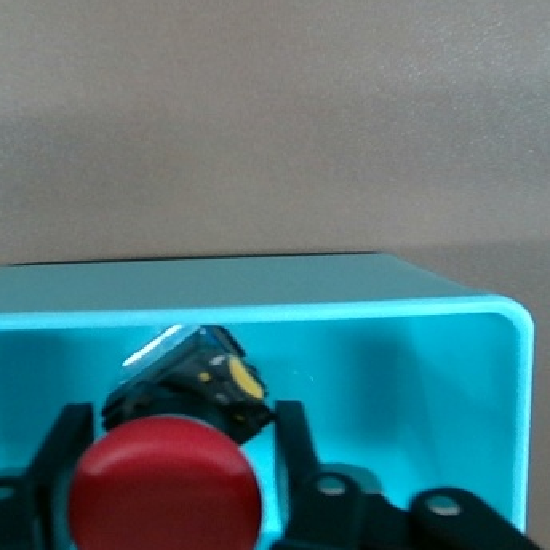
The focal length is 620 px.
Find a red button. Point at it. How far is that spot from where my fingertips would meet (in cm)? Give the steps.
Where the fingertips would meet: pixel (183, 436), depth ≈ 16.4 cm
Red button: pixel (165, 491), depth ≈ 12.6 cm
Ahead = object depth − fingertip depth = 12.6 − 16.4 = -3.8 cm
Right of the fingertips ≈ -0.1 cm
Down from the fingertips ≈ -0.3 cm
Total distance = √(ahead² + right² + down²) = √((-3.8)² + (-0.1)² + (-0.3)²) = 3.8 cm
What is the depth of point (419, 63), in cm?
18.7
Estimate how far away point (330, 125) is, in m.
0.190
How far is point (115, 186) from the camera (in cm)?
19.4
